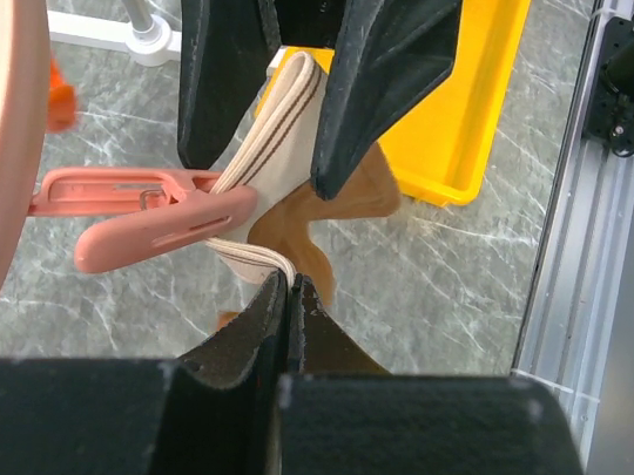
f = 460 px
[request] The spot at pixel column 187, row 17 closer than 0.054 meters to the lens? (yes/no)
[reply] no
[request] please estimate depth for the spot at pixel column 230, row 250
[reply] 0.151 meters, roughly.
